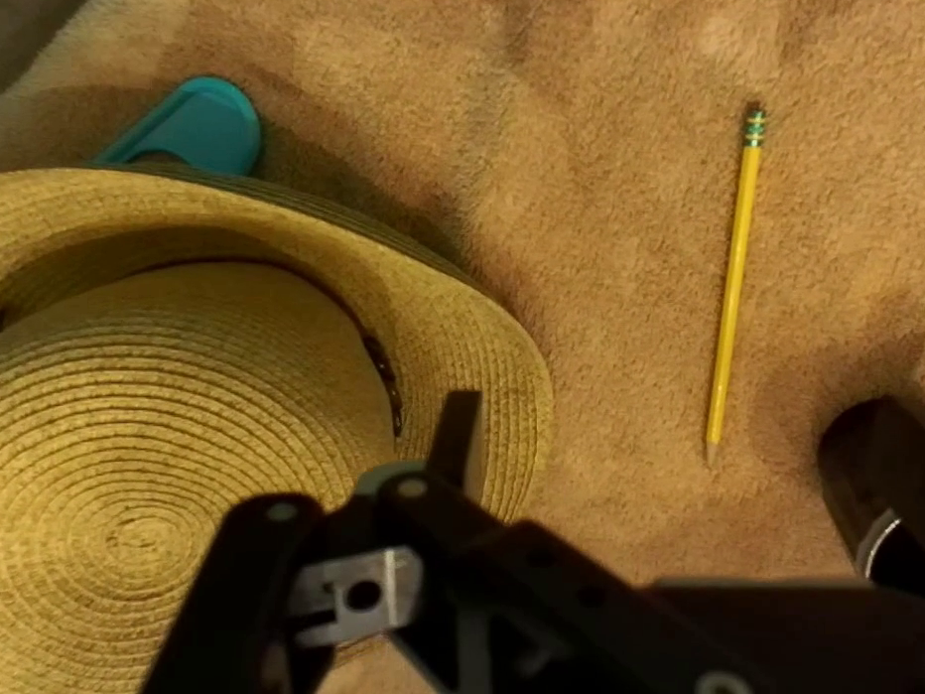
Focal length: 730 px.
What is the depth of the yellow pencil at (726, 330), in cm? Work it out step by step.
Physical size ~ 16.9 cm
Edge pixels: (709, 461), (757, 109)
Size in pixels = sqrt((757 - 709)**2 + (461 - 109)**2) = 355 px
Depth = focal length * physical size / size in pixels = 730 * 16.9 / 355 = 34.8 cm
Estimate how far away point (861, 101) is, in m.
0.298
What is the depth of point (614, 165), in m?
0.314
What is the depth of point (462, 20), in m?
0.296
